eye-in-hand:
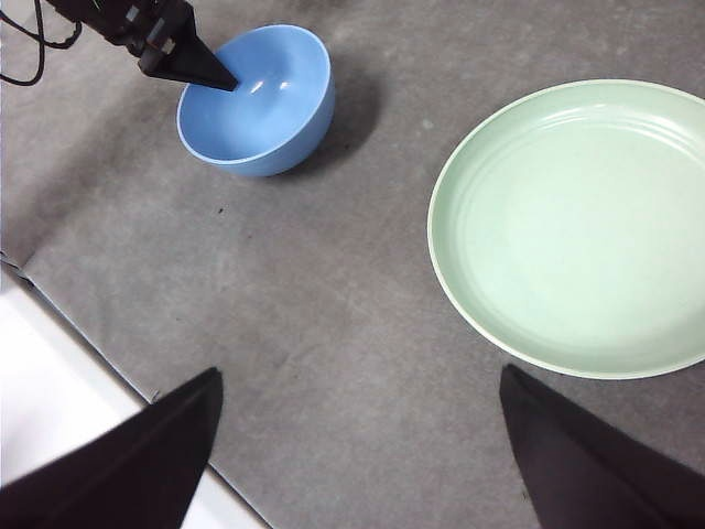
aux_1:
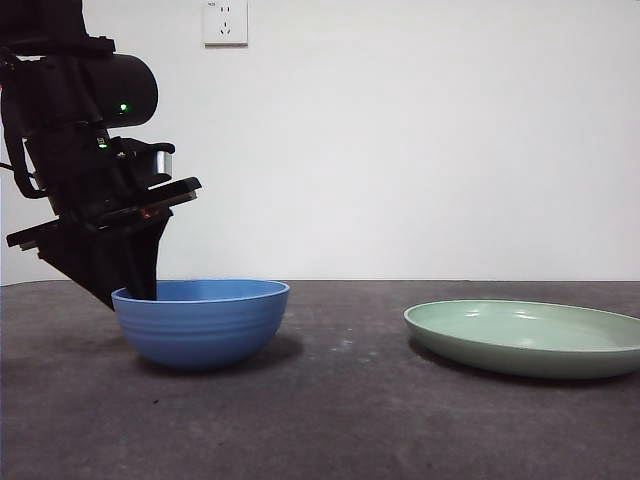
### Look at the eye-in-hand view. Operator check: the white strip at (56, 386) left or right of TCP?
left

